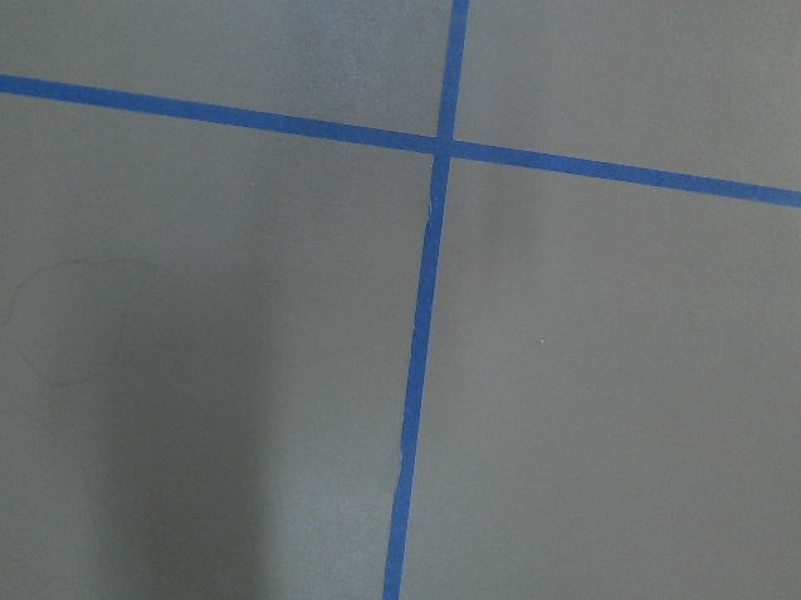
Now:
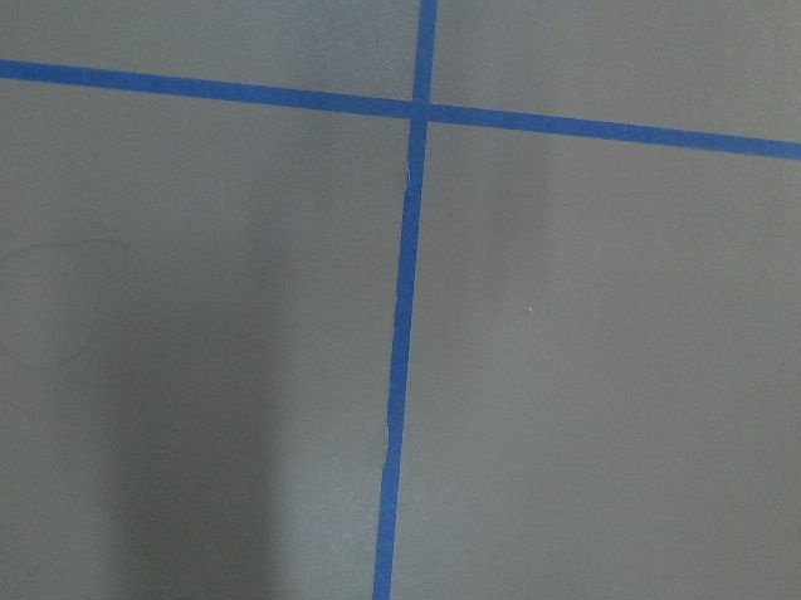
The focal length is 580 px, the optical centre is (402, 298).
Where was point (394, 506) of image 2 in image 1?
[403, 527]
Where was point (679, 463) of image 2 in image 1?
[677, 494]
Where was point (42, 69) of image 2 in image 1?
[80, 91]
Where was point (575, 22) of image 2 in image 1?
[594, 67]
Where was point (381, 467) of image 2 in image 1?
[392, 489]
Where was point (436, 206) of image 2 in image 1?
[455, 239]
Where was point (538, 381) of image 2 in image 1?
[546, 411]
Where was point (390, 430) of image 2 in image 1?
[402, 453]
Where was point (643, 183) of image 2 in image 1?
[652, 223]
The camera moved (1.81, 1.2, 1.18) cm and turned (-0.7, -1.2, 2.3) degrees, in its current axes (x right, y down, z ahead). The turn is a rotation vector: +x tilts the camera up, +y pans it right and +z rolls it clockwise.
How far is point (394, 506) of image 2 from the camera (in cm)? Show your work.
In image 1: (403, 527)
Lens distortion: small
Without the rotation = (403, 527) rotated by (0.7, 1.2, -2.3) degrees = (424, 518)
Shift in x = 424 - 394 = 30 px
Pixels from centre = 424 - 402 = 22 px
Depth = (focal length * move right - pixels from centre * move ahead) / shift = (580 * 1.81 - 22 * 1.18) / 30 = (1049.8 - 25.96) / 30 = 1023.84 / 30 = 34.1 cm
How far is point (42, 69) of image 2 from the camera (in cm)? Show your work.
In image 1: (80, 91)
Lens distortion: small
Without the rotation = (80, 91) rotated by (0.7, 1.2, -2.3) degrees = (86, 98)
Shift in x = 86 - 42 = 44 px
Pixels from centre = 86 - 402 = -316 px
Depth = (focal length * move right - pixels from centre * move ahead) / shift = (580 * 1.81 - (-316) * 1.18) / 44 = (1049.8 - (-372.88)) / 44 = 1422.68 / 44 = 32.3 cm
